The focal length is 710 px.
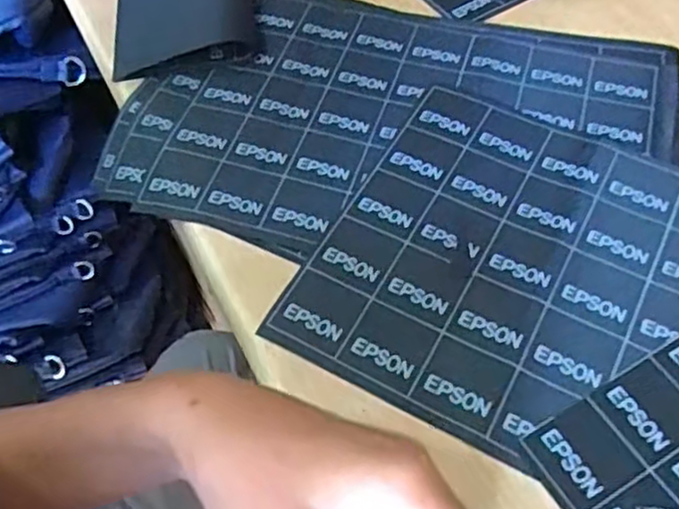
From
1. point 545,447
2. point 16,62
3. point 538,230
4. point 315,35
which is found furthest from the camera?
point 16,62

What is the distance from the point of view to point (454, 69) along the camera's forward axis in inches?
18.58

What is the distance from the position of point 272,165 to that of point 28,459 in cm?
21.6

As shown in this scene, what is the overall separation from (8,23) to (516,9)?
411mm

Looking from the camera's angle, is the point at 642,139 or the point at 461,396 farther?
the point at 642,139

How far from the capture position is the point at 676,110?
1.477 feet

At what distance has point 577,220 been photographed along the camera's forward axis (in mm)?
399

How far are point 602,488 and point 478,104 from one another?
23.8cm

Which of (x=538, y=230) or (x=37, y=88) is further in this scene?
(x=37, y=88)

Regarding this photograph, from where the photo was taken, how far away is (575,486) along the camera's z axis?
321 mm

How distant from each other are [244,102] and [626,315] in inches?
10.28

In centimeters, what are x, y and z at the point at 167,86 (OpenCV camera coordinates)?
(-11.7, -11.4, 47.1)

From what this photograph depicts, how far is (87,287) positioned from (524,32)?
0.55 metres

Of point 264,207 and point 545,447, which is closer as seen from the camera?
point 545,447

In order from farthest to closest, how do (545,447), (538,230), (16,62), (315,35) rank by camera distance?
(16,62) > (315,35) > (538,230) > (545,447)

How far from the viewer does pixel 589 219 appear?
15.72 inches

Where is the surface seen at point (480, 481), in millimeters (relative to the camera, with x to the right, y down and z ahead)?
(62, 101, 322)

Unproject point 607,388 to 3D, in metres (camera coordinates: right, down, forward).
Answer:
(0.127, 0.064, 0.345)

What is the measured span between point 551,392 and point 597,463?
37 mm

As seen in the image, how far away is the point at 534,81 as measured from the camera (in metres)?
0.47

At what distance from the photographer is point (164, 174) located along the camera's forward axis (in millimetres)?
428

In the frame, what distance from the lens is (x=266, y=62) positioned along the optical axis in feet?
1.56

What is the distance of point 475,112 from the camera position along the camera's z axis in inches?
17.61
